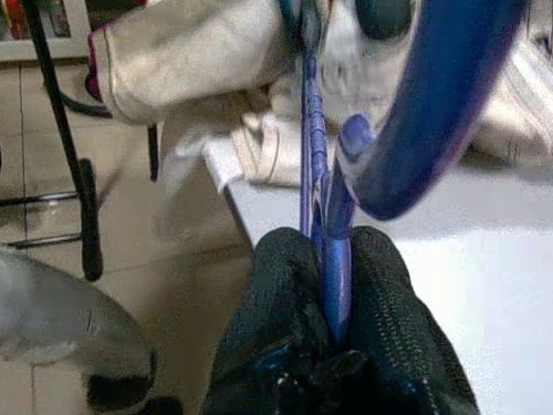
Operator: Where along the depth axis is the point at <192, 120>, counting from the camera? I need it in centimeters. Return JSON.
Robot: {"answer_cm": 38.0}
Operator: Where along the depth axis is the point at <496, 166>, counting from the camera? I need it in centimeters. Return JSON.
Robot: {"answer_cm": 38.4}
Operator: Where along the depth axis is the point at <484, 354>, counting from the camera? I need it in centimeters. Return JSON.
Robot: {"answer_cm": 27.0}
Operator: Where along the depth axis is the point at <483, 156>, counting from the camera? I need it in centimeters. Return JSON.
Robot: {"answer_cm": 38.9}
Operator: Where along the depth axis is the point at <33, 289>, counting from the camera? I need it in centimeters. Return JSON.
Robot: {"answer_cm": 41.9}
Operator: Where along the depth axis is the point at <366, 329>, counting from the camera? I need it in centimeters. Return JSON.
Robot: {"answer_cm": 6.3}
